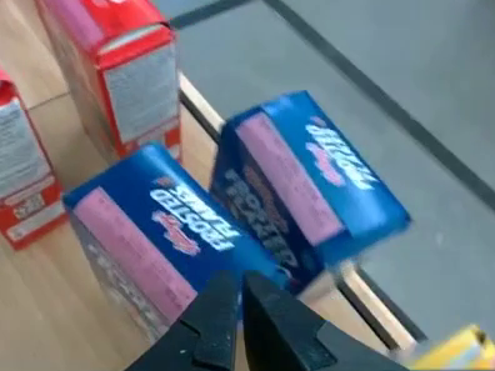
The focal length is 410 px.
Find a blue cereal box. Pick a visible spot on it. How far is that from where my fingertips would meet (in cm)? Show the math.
Where the fingertips would meet: pixel (247, 291), depth ≈ 10.9 cm
Blue cereal box: pixel (300, 189), depth ≈ 14.4 cm
Ahead = object depth − fingertip depth = 14.4 − 10.9 = 3.5 cm
Right of the fingertips ≈ 2.2 cm
Down from the fingertips ≈ -3.0 cm
Distance = √(ahead² + right² + down²) = √(3.5² + 2.2² + (-3.0)²) = 5.1 cm
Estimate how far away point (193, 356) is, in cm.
6.2
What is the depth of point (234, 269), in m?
0.13
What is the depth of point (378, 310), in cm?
29.3
